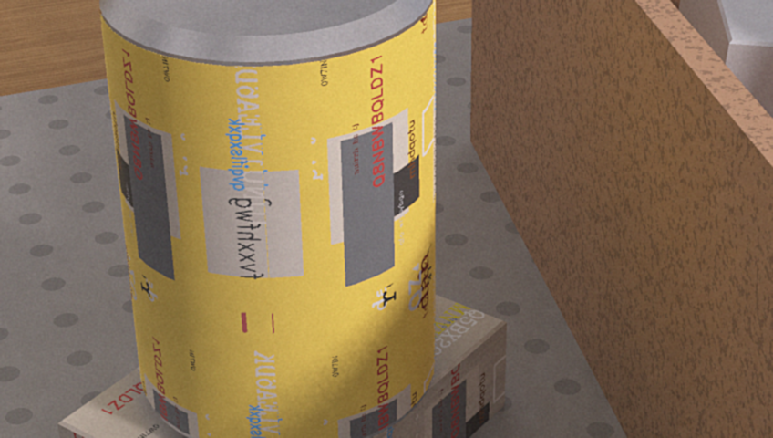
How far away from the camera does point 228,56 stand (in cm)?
34.7

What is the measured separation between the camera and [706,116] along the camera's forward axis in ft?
1.210

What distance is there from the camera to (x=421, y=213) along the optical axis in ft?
1.278

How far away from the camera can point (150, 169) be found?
0.371m

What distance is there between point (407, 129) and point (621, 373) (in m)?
0.117

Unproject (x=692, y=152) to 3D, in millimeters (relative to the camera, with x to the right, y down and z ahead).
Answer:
(68, -15, 381)

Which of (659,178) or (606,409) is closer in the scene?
(659,178)

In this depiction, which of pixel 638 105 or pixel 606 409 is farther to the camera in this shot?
pixel 606 409

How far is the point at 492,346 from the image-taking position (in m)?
0.450

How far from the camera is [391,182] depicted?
37.4cm

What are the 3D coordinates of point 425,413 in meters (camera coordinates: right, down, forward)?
(0.010, 0.049, 0.431)

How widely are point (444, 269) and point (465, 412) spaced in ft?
0.283

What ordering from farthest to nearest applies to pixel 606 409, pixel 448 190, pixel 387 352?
pixel 448 190, pixel 606 409, pixel 387 352

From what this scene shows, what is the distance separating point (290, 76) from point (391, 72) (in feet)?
0.079

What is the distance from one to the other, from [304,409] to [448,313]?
75 millimetres

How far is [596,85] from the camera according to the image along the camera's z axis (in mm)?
445

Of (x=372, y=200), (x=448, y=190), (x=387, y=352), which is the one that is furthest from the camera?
(x=448, y=190)

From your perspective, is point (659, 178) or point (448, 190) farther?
point (448, 190)

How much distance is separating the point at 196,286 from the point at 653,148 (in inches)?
4.48

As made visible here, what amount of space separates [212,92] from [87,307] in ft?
0.586

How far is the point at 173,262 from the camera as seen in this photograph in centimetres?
37.9

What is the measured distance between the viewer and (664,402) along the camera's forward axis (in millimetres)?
421

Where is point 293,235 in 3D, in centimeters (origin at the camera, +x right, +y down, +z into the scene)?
(-2.0, 0.4, 36.8)
